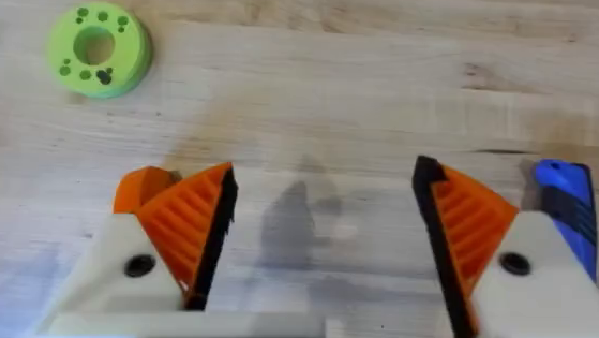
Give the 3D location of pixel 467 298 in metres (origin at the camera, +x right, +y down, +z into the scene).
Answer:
(0.058, 0.045, 0.134)

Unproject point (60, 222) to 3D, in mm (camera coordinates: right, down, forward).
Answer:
(-216, 49, 366)

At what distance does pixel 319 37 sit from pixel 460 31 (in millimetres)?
137

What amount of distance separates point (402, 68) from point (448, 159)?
98 mm

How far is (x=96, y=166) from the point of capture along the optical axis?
372 millimetres

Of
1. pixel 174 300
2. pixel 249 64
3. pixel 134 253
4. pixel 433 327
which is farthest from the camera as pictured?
pixel 249 64

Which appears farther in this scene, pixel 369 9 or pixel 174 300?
pixel 369 9

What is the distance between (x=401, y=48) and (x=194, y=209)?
28.3 centimetres

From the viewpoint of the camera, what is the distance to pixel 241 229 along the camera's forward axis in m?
0.36

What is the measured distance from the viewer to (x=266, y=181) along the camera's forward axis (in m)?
0.36

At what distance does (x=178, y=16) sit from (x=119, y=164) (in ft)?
0.50

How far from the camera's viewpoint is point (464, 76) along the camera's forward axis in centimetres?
37.1

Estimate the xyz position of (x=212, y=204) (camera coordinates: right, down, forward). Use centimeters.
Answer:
(-3.8, 1.6, 17.4)

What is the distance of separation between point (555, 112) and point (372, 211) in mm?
201

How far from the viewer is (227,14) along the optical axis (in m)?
0.39

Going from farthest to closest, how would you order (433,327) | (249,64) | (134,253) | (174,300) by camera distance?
1. (249,64)
2. (433,327)
3. (134,253)
4. (174,300)

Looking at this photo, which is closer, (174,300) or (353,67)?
(174,300)

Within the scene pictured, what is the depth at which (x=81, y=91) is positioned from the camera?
1.190 feet

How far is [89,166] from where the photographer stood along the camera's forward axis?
0.37 m

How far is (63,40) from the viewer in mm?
368

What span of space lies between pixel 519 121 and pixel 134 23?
1.216 feet

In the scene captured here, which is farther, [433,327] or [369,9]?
[369,9]

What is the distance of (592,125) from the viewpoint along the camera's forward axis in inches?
14.19
